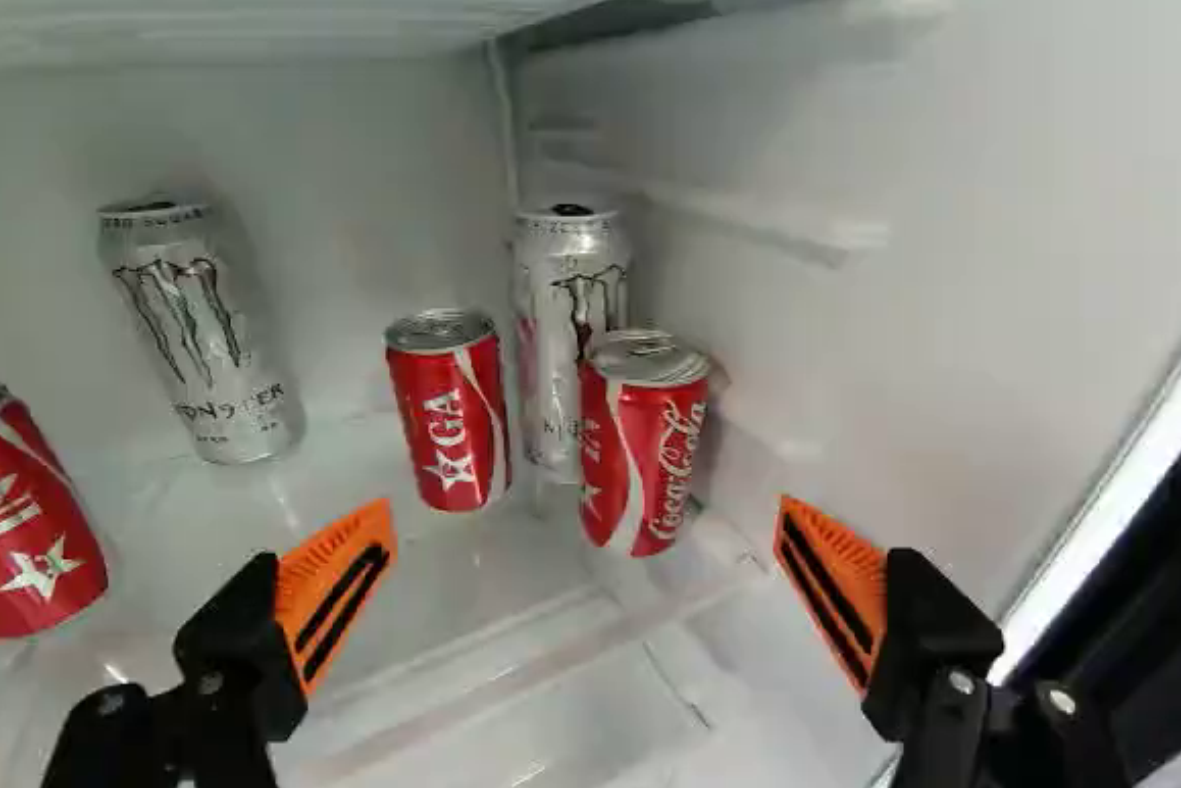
will need to grip the red can located at column 445, row 358, how wide is it
Give it in centimeters. No need to be exact.
-> 5 cm
Please estimate the real-world length of the red can located at column 445, row 358, taking its longest visible dimension.
a) 5 cm b) 2 cm c) 11 cm d) 1 cm
-> c
The tall silver-and-red can located at column 639, row 378 width?
a) 1 cm b) 3 cm c) 2 cm d) 5 cm
-> d
How long is the tall silver-and-red can located at column 639, row 378 in reality?
a) 18 cm b) 7 cm c) 11 cm
-> c
which one is more distant the tall silver-and-red can located at column 639, row 378 or the tall silver can located at column 178, row 262
a) the tall silver can b) the tall silver-and-red can
-> a
